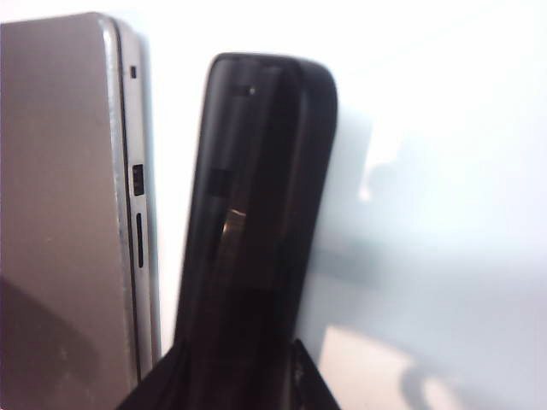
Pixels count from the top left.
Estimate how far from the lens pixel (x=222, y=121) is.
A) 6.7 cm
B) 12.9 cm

B

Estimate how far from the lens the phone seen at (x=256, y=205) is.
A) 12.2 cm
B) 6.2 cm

A

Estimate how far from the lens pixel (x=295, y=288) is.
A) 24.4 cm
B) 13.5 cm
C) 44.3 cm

B

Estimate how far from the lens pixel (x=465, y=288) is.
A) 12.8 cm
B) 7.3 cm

A

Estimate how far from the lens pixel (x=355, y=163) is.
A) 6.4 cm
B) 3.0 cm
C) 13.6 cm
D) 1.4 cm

C

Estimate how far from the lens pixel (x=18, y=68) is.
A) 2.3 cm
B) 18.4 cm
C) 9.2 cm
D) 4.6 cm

B

